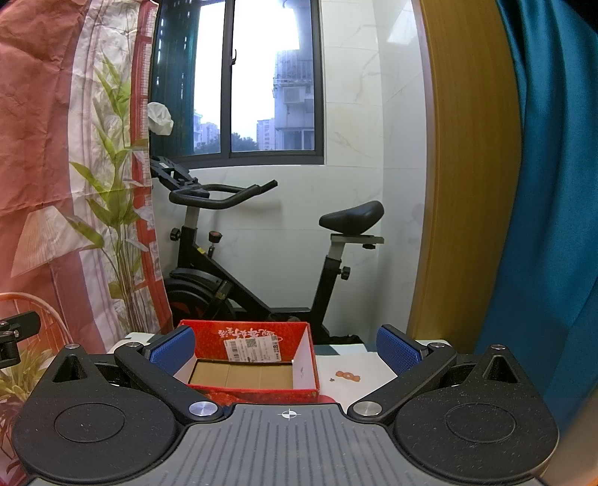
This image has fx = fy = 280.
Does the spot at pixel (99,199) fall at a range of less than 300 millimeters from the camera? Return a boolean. False
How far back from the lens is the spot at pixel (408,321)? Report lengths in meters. 0.829 meters.
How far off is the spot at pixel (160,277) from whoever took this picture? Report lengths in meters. 0.991 meters.
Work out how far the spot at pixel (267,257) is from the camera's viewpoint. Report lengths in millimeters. 1377 millimeters.
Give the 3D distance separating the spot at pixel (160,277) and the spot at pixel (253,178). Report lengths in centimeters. 62.3 centimeters.
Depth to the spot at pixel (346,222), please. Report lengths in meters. 0.957 meters.
